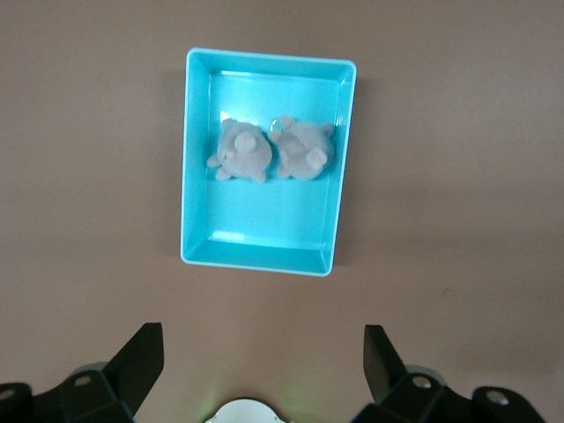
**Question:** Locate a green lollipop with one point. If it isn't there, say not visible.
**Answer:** not visible

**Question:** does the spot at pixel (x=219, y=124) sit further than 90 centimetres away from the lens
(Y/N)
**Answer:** N.

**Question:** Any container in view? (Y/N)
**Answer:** Y.

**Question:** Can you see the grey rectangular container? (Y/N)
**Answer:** N.

